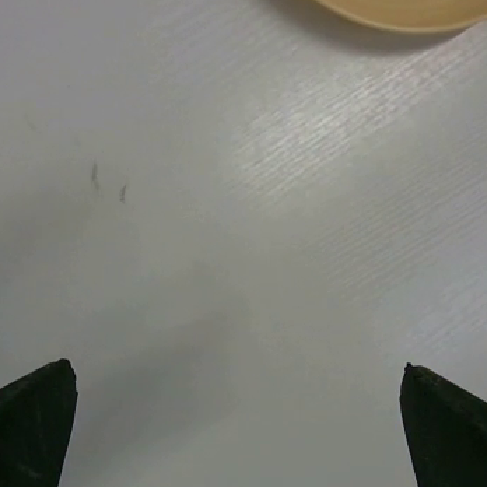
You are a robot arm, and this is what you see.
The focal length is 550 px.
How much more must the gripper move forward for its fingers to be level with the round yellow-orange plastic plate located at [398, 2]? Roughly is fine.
0.22 metres
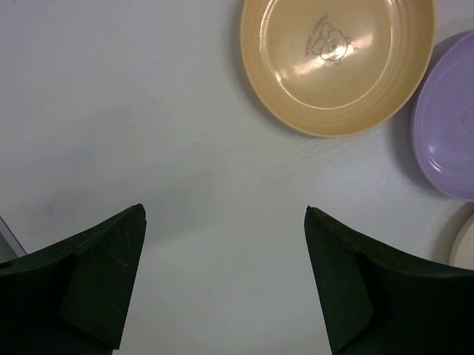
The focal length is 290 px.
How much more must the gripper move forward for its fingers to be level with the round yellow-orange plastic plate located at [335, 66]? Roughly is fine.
0.21 metres
